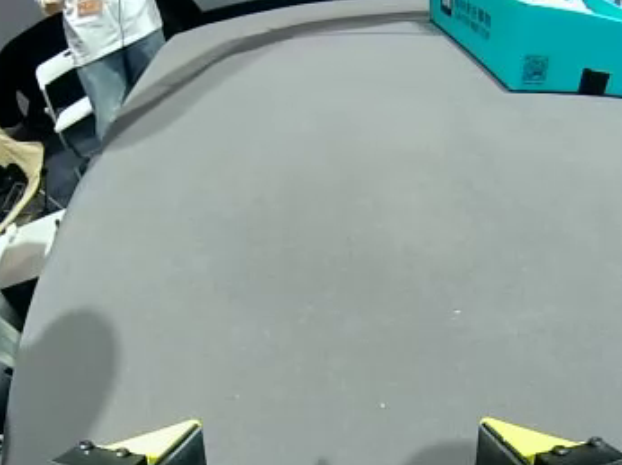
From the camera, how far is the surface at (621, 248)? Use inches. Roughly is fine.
10 inches
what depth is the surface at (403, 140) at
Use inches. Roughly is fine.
16 inches
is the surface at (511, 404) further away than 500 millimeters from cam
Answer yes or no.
no
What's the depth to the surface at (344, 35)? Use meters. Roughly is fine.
0.67 meters
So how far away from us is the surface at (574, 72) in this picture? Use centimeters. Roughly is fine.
43 centimeters
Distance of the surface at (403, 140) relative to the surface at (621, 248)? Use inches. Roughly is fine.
10 inches
